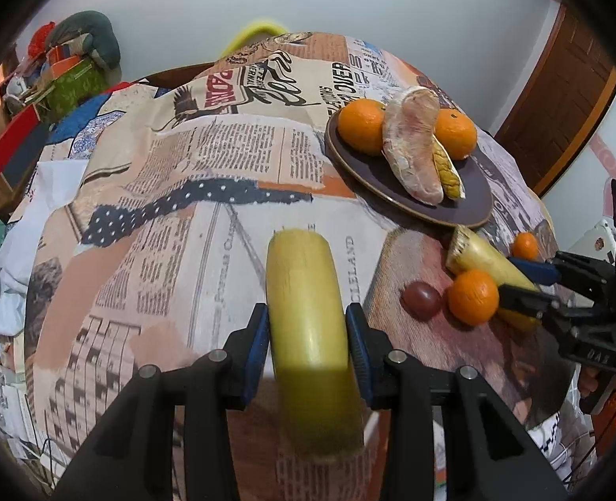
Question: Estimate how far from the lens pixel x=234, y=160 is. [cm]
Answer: The depth of pixel x=234, y=160 is 17.9 cm.

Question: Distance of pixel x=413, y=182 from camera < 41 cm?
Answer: Yes.

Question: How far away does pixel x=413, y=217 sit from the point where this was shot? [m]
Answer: The distance between the lens and pixel x=413, y=217 is 0.187 m.

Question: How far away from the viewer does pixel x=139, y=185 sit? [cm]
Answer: The estimated depth of pixel x=139, y=185 from the camera is 18.0 cm.

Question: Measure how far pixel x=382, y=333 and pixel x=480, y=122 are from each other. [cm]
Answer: The real-world distance between pixel x=382, y=333 and pixel x=480, y=122 is approximately 251.4 cm.

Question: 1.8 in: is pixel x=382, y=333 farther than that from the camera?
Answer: Yes.

